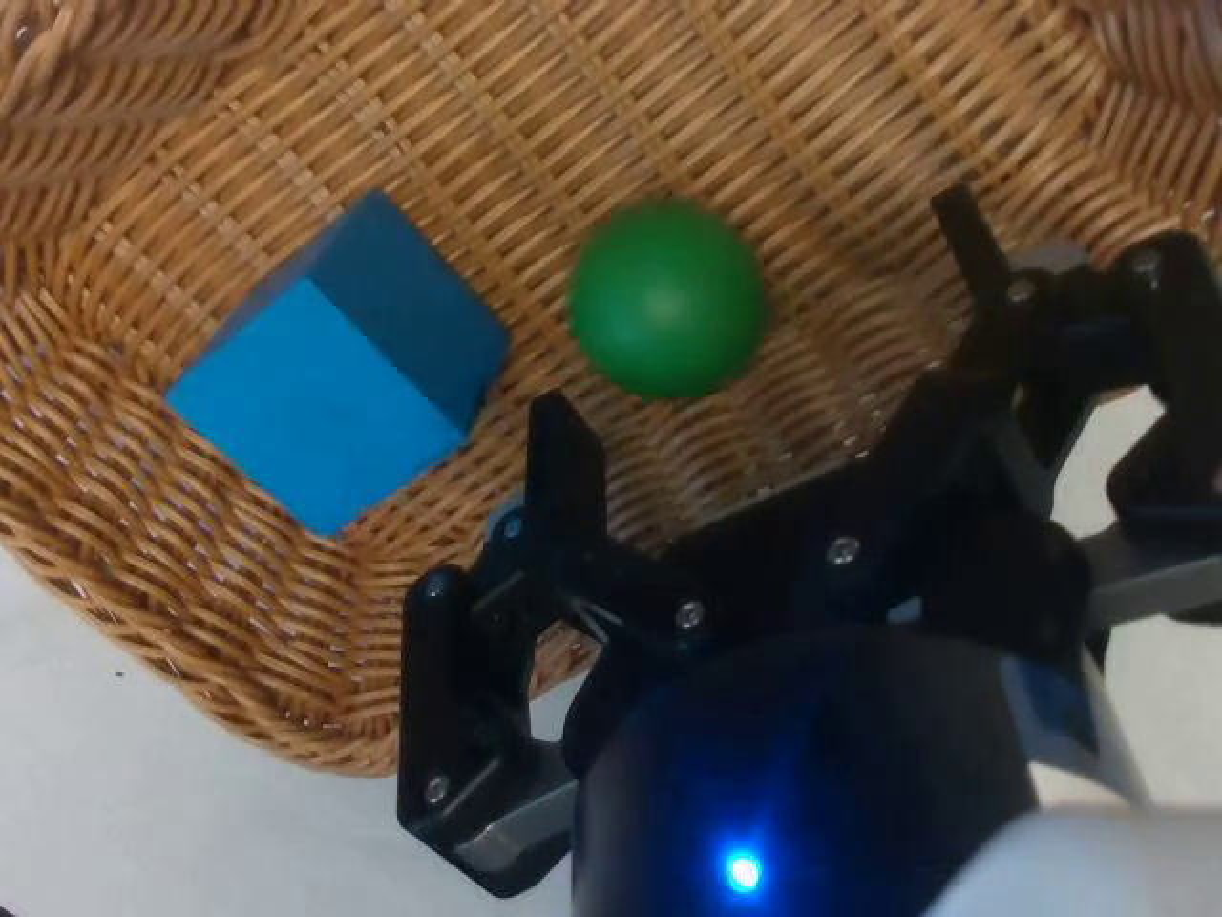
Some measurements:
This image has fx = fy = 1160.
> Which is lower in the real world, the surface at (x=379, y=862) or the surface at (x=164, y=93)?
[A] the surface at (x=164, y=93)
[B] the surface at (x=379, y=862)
[B]
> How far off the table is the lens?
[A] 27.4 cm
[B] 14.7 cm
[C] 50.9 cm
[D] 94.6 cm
[A]
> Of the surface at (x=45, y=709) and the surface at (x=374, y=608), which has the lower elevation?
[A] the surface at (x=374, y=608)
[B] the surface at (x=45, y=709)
[B]
